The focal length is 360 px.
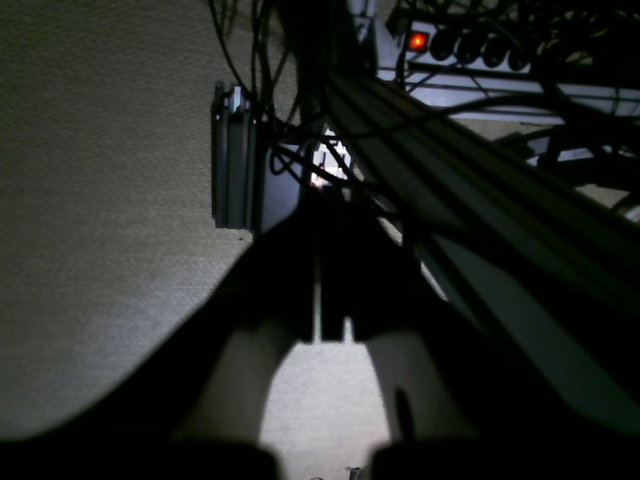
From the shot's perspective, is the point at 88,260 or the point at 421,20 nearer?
the point at 421,20

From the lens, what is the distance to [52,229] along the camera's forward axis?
627 millimetres

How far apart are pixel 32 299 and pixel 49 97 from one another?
1.258 feet

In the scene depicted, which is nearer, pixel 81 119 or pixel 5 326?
pixel 81 119

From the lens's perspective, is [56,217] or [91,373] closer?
[56,217]

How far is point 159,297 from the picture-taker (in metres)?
0.725

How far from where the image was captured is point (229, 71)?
0.538 meters

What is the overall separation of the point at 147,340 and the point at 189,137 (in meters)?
0.451

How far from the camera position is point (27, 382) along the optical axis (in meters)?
0.792

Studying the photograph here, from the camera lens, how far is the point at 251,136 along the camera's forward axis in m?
0.547

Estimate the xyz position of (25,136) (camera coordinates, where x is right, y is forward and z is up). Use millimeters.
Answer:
(-437, 551, 154)

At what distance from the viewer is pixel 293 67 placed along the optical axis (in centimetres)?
53.8

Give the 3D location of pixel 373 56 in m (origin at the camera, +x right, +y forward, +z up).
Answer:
(0.069, 0.463, 0.235)

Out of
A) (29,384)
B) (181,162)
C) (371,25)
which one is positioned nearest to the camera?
(371,25)

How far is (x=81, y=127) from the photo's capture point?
0.553 meters

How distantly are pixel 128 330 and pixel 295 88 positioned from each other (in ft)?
1.919

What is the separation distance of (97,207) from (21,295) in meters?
0.249

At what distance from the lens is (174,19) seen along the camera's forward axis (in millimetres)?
501

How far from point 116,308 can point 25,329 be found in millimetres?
179

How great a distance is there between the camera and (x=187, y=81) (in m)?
0.539

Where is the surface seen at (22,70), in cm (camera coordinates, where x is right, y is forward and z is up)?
(-40.8, 50.9, 23.3)

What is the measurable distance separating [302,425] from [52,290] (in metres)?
0.671

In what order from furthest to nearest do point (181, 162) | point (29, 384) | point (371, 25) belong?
point (29, 384) → point (181, 162) → point (371, 25)
